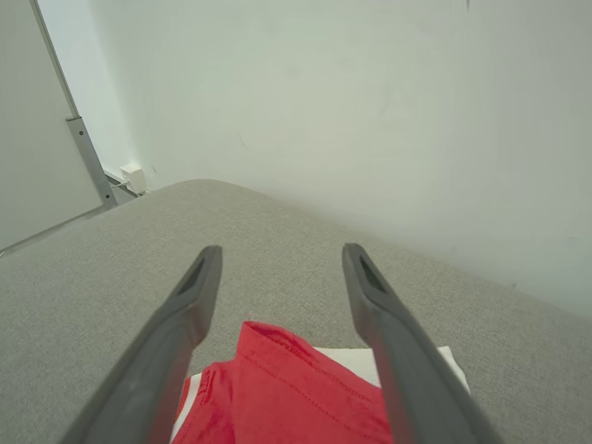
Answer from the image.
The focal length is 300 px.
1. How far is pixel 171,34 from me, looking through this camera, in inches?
approx. 26.8 in
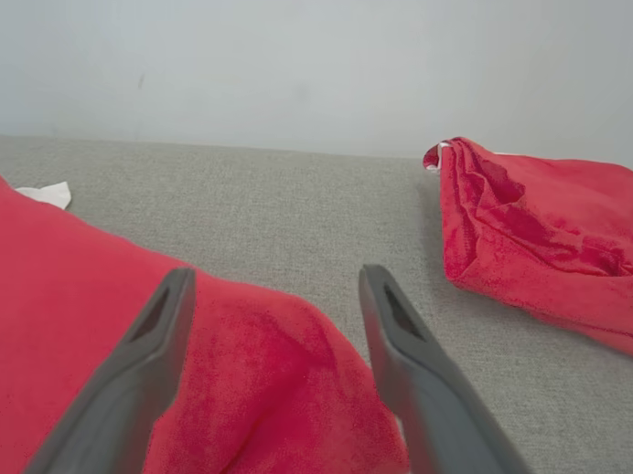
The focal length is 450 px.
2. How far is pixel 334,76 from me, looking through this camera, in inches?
approx. 20.0 in
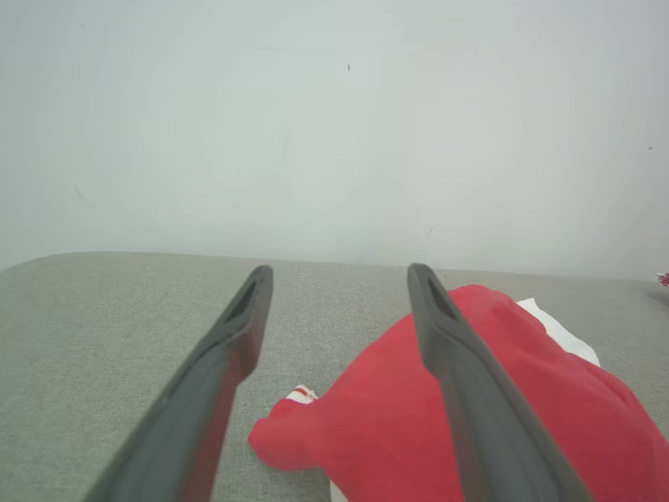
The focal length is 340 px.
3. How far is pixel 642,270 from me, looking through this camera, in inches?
approx. 28.1 in
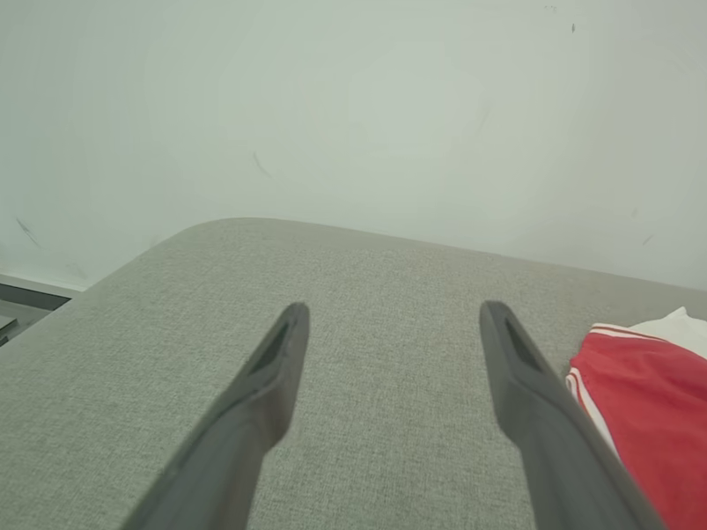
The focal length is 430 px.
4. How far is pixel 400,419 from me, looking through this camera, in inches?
approx. 9.4 in
